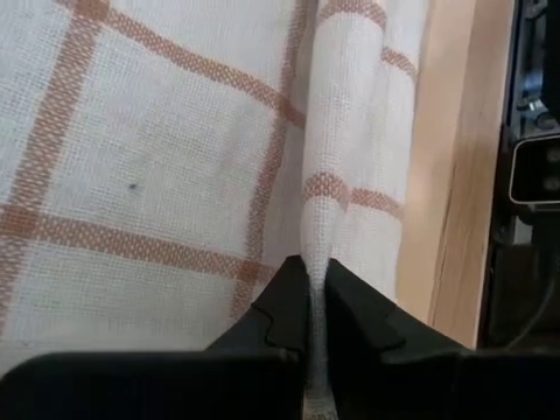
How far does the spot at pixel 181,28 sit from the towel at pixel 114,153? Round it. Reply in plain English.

That's roughly 4 centimeters.

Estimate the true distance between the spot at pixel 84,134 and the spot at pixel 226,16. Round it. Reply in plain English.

It's about 6 centimeters.

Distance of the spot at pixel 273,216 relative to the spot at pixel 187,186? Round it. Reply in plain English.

Looks like 3 centimeters.

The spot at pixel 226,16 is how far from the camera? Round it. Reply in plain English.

About 12 centimeters from the camera.

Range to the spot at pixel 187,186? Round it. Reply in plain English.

The spot at pixel 187,186 sits about 11 centimeters away.

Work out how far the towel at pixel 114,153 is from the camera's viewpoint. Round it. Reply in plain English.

I'd estimate 10 centimeters.

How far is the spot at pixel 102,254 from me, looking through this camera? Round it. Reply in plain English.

It's about 10 centimeters away.

